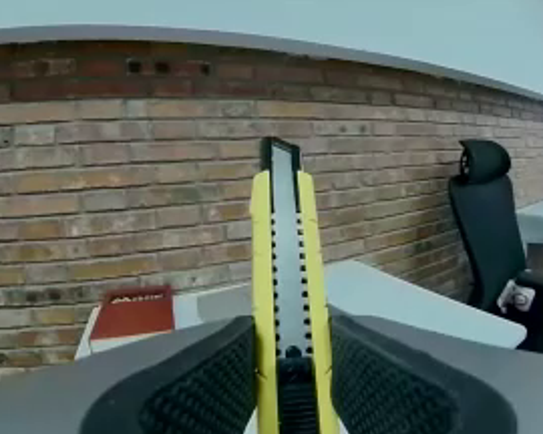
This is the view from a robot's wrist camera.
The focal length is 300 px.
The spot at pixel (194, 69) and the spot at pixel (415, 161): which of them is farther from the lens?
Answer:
spot at pixel (415, 161)
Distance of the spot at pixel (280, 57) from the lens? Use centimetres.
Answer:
82.5
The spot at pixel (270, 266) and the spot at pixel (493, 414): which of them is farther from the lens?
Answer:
spot at pixel (270, 266)
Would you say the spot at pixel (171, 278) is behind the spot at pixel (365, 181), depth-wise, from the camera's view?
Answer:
nope
